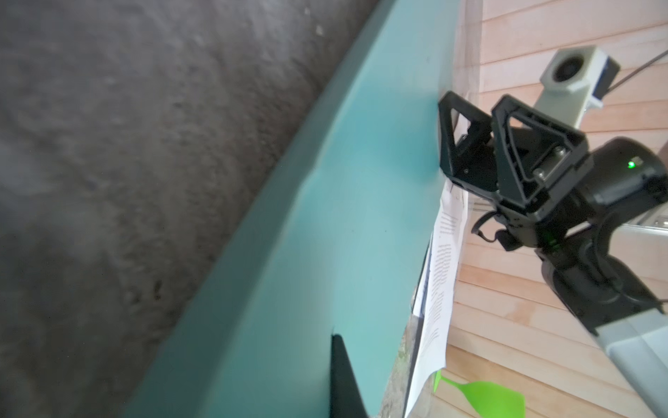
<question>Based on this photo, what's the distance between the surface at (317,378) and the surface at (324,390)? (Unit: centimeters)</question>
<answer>0.5 centimetres.</answer>
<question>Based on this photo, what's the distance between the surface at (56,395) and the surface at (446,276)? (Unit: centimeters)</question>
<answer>47.6 centimetres.</answer>
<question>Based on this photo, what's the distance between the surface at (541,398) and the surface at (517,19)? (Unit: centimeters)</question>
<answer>78.6 centimetres.</answer>
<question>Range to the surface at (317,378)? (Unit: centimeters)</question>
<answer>6.9 centimetres.</answer>
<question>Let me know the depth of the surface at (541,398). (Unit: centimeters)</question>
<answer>59.1 centimetres.</answer>
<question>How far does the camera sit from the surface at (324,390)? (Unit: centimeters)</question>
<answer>7.0 centimetres.</answer>
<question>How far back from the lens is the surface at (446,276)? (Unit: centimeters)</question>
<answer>43.4 centimetres.</answer>
